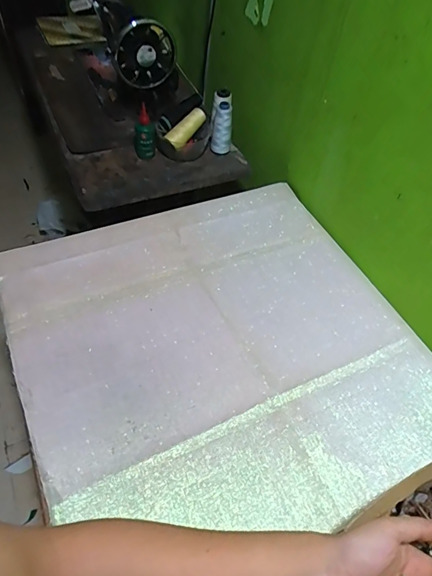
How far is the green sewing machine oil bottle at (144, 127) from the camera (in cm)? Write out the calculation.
Edge pixels: (143, 102), (145, 160)
Physical size ≈ 12.6 cm
Size in the image = √((145 - 143)² + (160 - 102)²) = 58 px
Focal length ≈ 410 px
Depth = focal length × physical size / size in the image = 410 × 12.6 / 58 = 89.1 cm
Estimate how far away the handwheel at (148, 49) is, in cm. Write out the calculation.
Edge pixels: (144, 18), (144, 90)
Physical size ≈ 15.6 cm
Size in the image = 90 - 18 = 72 px
Depth = focal length × physical size / size in the image = 410 × 15.6 / 72 = 88.8 cm
